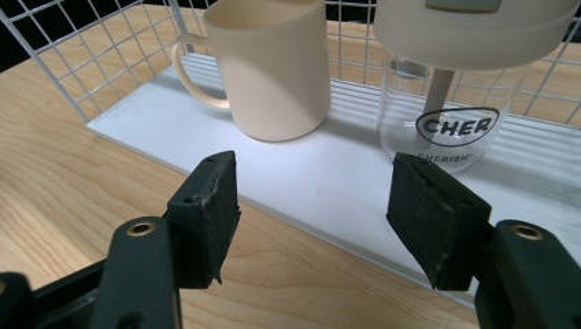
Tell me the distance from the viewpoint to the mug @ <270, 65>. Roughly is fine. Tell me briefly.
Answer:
The camera is separated from the mug @ <270, 65> by 19 cm.
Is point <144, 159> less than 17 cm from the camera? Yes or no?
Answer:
No
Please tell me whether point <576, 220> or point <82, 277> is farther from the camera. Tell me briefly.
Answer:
Checking point <576, 220> against point <82, 277>, the farther from the camera turns out to be point <576, 220>.
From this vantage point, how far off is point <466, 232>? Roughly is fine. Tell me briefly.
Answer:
The depth of point <466, 232> is 7 cm.
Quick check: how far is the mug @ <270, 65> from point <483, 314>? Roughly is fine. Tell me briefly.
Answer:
A straight line from the mug @ <270, 65> to point <483, 314> would be 16 cm long.
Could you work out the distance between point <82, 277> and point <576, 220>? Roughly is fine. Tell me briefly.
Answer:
The segment joining point <82, 277> and point <576, 220> has a length of 23 cm.
